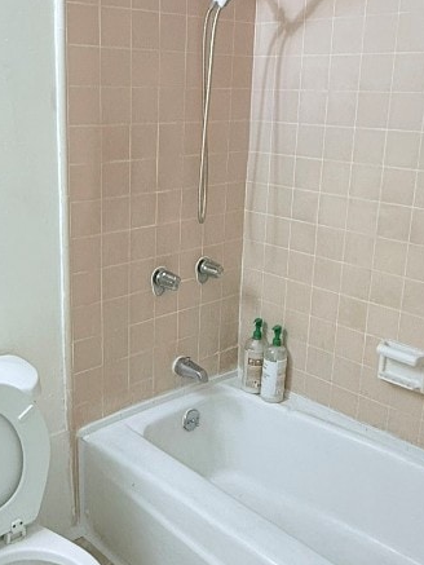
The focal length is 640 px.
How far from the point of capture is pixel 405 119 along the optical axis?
1.87 metres

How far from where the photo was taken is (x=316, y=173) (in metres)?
2.11

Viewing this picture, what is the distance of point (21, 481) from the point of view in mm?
1607

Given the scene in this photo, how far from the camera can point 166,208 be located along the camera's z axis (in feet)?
6.74

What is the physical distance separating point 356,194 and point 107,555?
54.1 inches

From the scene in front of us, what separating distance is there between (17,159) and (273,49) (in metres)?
0.97

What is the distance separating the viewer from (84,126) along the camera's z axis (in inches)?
69.9

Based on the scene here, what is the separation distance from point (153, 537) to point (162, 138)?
1.17 meters

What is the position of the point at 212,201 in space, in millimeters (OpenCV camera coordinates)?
(1, -281, 2204)

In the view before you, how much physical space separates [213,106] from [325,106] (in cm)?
36

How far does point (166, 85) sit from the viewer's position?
1.95 metres

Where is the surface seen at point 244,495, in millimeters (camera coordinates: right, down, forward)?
(112, 737, 2253)

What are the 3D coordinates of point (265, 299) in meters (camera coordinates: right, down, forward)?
(0.19, 0.06, 2.35)

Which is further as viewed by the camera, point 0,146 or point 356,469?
point 356,469

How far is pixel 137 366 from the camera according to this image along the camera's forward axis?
6.98 feet

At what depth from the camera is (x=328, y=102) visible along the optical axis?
204cm

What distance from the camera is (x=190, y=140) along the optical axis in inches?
81.4

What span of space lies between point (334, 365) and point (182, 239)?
0.66 m

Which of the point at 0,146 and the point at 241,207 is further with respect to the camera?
the point at 241,207

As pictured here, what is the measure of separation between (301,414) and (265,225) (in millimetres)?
664
